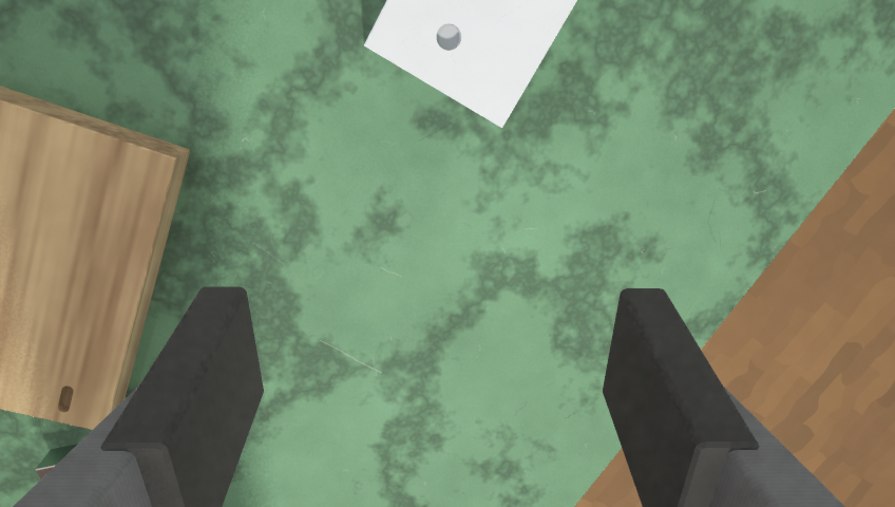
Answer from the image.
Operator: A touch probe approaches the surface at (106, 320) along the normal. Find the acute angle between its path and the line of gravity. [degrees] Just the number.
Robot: 0
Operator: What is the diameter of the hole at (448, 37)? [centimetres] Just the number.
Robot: 1
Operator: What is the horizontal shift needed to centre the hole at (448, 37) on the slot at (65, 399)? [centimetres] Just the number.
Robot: 22
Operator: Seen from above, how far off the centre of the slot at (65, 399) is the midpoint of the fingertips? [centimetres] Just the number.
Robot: 17
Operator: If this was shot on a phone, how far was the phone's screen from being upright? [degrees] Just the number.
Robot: 70
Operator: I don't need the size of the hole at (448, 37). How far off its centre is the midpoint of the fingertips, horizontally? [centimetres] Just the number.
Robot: 6
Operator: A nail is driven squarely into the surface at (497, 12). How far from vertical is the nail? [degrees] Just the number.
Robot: 0
